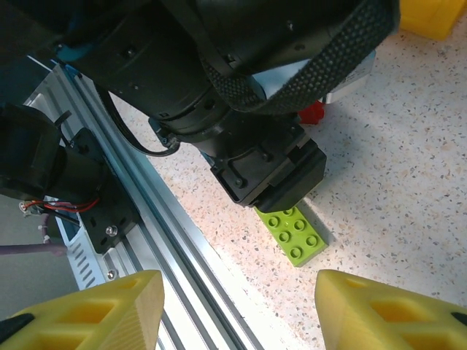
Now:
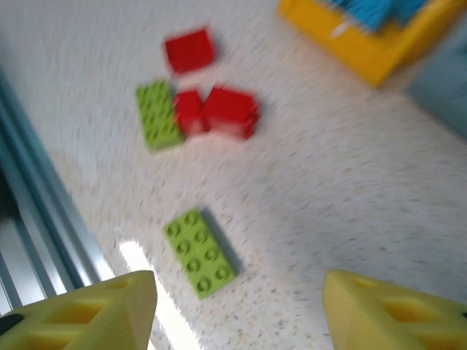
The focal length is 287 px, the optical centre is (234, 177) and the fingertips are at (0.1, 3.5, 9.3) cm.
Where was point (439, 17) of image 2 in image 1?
out of view
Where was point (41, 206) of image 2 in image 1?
[156, 212]
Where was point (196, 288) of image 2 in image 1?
[290, 256]
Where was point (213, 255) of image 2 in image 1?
[302, 225]
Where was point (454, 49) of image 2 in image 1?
out of view
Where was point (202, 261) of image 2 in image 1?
[292, 231]
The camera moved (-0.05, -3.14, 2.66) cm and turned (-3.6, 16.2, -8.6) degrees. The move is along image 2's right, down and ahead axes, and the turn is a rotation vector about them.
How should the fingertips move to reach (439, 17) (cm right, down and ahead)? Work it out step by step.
Match in image 1: out of view, so can't triangulate
Depth by eye ≈ 19.8 cm
Right of the camera ≈ 14.3 cm
Down from the camera ≈ -11.2 cm
Offset = (right, down, depth) − fingertips = (14.3, -11.2, 19.8) − (0.1, 3.5, 9.3) = (14.2, -14.7, 10.5) cm
If I closed now, would that point be between the fingertips? no
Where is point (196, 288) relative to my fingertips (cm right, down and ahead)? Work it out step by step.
Match in image 1: (290, 256)
Lens distortion: small
Corrected for the turn = (290, 256) rotated by (3.6, -16.2, 8.6) degrees = (197, 237)
Shift in y = 237 − 288 = -51 px
Pixels from centre = 237 − 177 = 60 px
Depth = (focal length × move down − pixels from centre × move ahead) ÷ shift = (287 × (-3.14) − 60 × 2.66) ÷ (-51) = (-901.18 − 159.6) ÷ (-51) = -1060.78 ÷ (-51) = 20.8 cm
Right of the camera = (x − centre x) × depth ÷ focal length = (196 − 234) × 20.8 ÷ 287 = -2.8 cm
Down from the camera = (y − centre y) × depth ÷ focal length = (288 − 177) × 20.8 ÷ 287 = 8.0 cm
Offset = (right, down, depth) − fingertips = (-2.8, 8.0, 20.8) − (0.1, 3.5, 9.3) = (-2.9, 4.5, 11.5) cm
If I closed now, would that point be between the fingertips? no
